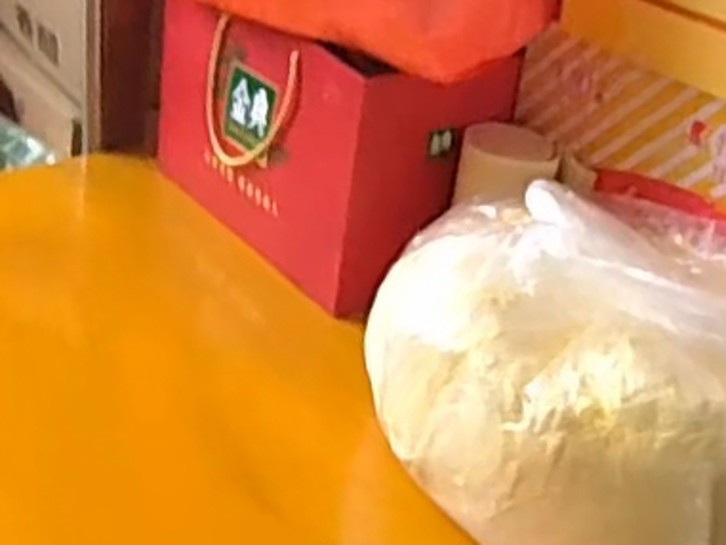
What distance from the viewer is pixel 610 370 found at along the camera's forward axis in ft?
2.297

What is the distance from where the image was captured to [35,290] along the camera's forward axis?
3.195ft

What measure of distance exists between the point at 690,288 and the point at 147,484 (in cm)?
36.9

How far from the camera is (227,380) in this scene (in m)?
0.910

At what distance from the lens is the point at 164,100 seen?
3.765ft

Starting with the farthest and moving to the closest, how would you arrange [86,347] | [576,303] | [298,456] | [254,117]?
[254,117] → [86,347] → [298,456] → [576,303]

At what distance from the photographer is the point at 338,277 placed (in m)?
0.968

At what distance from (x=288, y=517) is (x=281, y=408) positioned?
0.413 ft

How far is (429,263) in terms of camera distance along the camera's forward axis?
79.4 cm

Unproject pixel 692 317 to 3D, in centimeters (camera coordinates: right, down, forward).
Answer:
(20.1, 2.7, 74.2)

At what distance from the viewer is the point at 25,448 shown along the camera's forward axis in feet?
2.618

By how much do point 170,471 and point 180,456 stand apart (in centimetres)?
1.8

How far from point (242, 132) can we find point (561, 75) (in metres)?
0.280

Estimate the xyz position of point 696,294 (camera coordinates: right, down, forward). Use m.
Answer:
(0.206, 0.013, 0.751)

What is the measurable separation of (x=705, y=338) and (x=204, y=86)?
0.528 m

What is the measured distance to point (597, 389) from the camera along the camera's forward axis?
2.283ft

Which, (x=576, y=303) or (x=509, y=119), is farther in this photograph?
(x=509, y=119)

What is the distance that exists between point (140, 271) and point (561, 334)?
0.436m

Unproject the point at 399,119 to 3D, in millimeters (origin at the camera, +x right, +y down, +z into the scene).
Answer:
(28, -121, 939)

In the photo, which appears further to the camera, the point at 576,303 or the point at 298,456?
the point at 298,456

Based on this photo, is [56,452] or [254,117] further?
[254,117]

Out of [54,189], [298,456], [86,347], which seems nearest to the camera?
[298,456]

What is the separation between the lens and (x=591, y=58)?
921 mm
